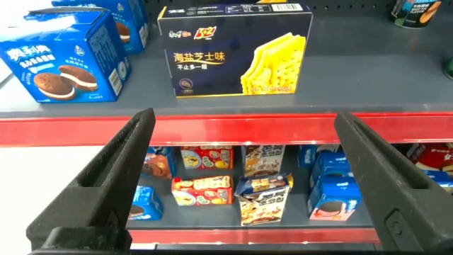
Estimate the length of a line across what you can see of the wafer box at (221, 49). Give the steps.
Physical size: about 15.6 cm
Edges: (165, 51), (305, 47)
Size in the image = sqrt((305 - 165)^2 + (51 - 47)^2) = 140 px
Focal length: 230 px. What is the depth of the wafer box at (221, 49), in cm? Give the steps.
Depth = focal length * physical size / size in the image = 230 * 15.6 / 140 = 25.6 cm
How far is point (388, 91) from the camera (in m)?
0.307
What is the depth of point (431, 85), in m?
0.314
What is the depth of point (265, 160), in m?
0.612
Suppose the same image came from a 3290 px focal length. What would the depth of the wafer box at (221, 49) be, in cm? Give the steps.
Depth = focal length * physical size / size in the image = 3290 * 15.6 / 140 = 366.6 cm
